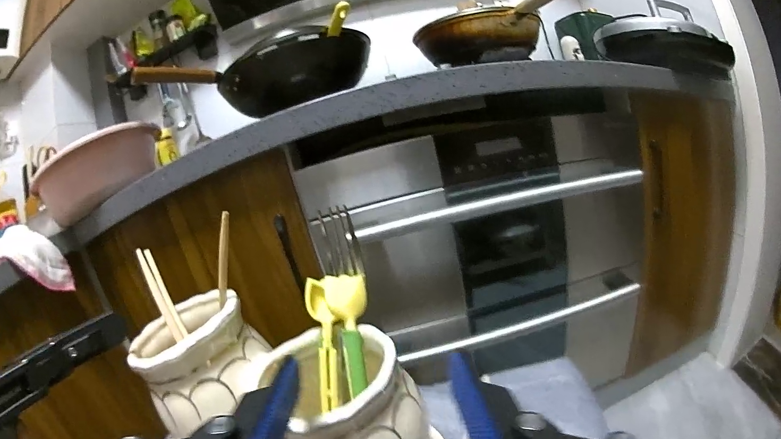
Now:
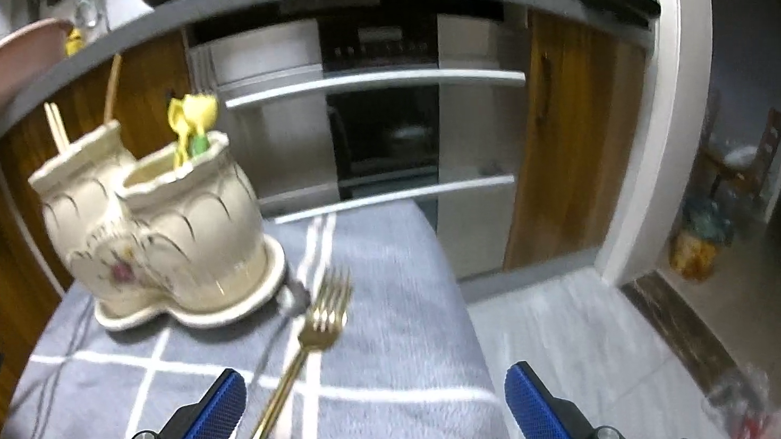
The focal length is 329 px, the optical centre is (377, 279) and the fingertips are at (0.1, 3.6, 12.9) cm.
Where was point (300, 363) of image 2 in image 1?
out of view
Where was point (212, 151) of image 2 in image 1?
[382, 375]
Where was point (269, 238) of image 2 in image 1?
out of view
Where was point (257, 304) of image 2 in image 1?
out of view
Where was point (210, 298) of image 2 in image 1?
out of view
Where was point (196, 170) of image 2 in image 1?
[367, 407]
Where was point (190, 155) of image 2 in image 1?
[341, 358]
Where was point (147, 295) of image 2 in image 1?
out of view
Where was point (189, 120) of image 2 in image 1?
[333, 309]
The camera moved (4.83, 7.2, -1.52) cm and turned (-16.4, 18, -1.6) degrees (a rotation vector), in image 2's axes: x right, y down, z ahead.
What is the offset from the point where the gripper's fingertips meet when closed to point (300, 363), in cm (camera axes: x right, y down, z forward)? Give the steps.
Match in image 1: out of view, so can't triangulate
Depth by eye ≈ 19.2 cm
Right of the camera ≈ -4.7 cm
Down from the camera ≈ 5.1 cm
From the fingertips = (right, down, depth) − fingertips = (-4.7, 5.1, 19.2) − (0.1, 3.6, 12.9) = (-4.8, 1.5, 6.3) cm
Would the fingertips close on that exact spot? no
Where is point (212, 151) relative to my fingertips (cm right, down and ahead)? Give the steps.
Match in image 1: (382, 375)
Lens distortion: too large to triangulate
Depth by eye ≈ 15.6 cm
Right of the camera ≈ -9.2 cm
Down from the camera ≈ -7.1 cm
From the fingertips = (right, down, depth) − fingertips = (-9.2, -7.1, 15.6) − (0.1, 3.6, 12.9) = (-9.3, -10.7, 2.7) cm
Would the fingertips close on that exact spot? no
